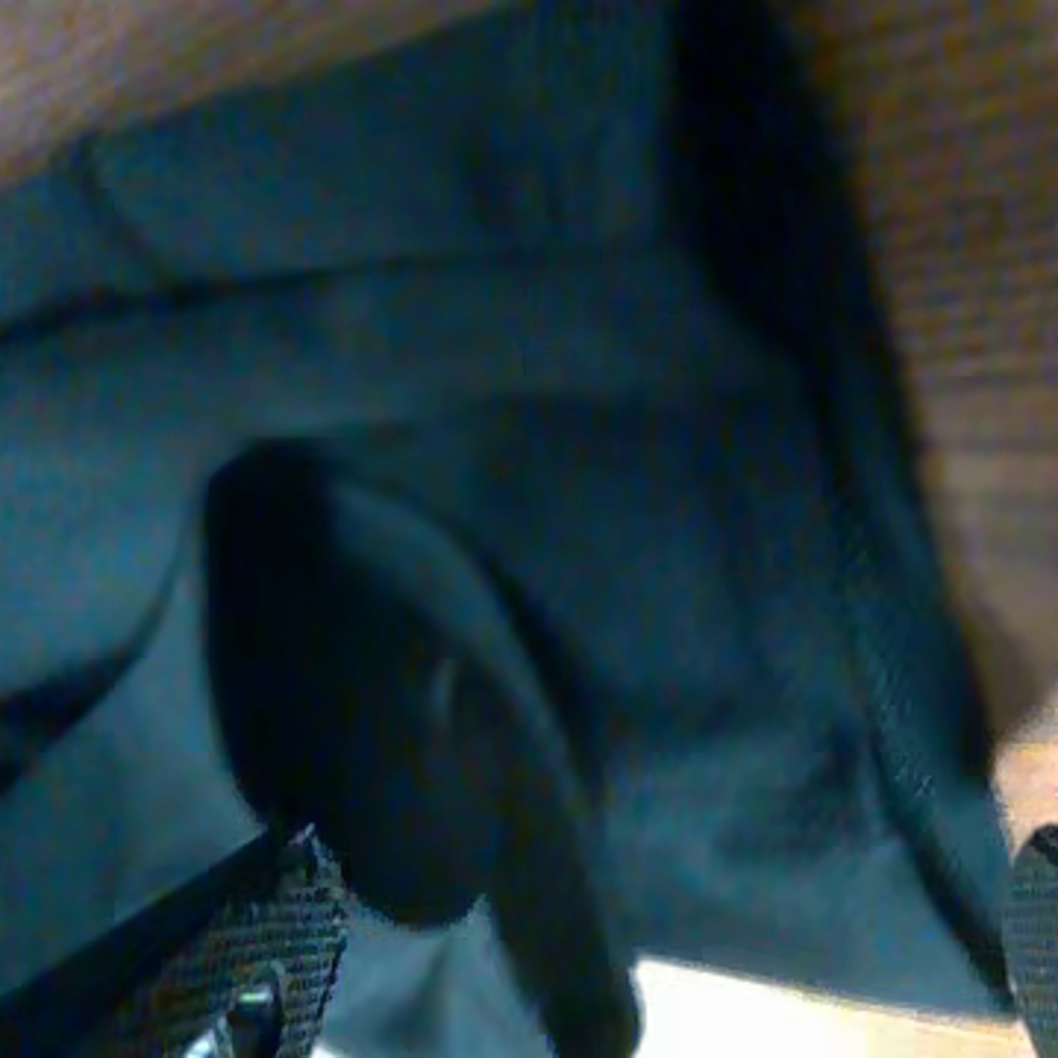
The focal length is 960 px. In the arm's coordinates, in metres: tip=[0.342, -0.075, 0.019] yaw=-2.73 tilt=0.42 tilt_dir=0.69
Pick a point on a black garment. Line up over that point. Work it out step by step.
Black garment: at (415, 327)
Spot straight below the gripper: (755, 712)
Error right in the picture ≈ -0.041 m
Error up in the picture ≈ 0.043 m
Picture right, in the arm's axes = (cos(yaw), sin(yaw)) = (cos(-2.73), sin(-2.73)) = (-0.916, -0.400)
Picture up, in the arm's axes = (-sin(yaw), cos(yaw)) = (0.400, -0.916)
Move = error right × picture right + error up × picture up = -0.041 × (-0.916, -0.400) + 0.043 × (0.400, -0.916) = (0.055, -0.023) m
New position = tip + move = (0.342, -0.075) + (0.055, -0.023) = (0.397, -0.098) m
Distance to move = √(0.055² + (-0.023)²) = 0.060 m
Lined up to begin with (within 0.02 m)? 0.060 ≥ 0.02, so no
